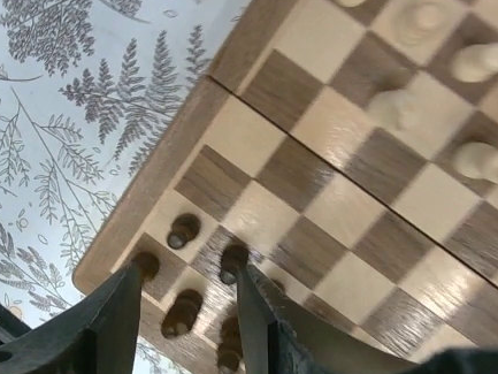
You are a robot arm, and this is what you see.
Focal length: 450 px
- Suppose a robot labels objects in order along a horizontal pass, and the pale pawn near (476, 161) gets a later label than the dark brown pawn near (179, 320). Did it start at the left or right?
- Left.
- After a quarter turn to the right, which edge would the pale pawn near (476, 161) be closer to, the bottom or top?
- Bottom.
